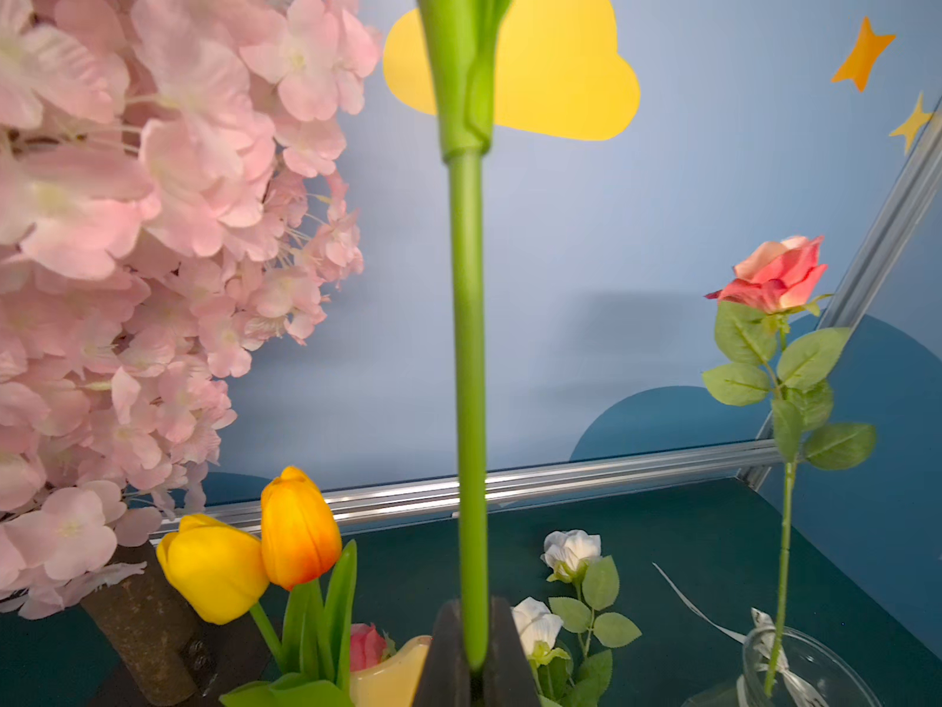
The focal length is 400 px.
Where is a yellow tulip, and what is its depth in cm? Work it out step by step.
Position in the image: (209, 555)
Opposite edges: (179, 527), (254, 603)
Apparent size = √((254 - 179)² + (603 - 527)²) = 107 px
Real size ≈ 4.3 cm
Distance from the camera = focal length × real size / apparent size = 400 × 4.3 / 107 = 16.1 cm
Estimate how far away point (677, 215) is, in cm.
47.5
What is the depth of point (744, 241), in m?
0.521
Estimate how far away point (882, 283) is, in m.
0.568
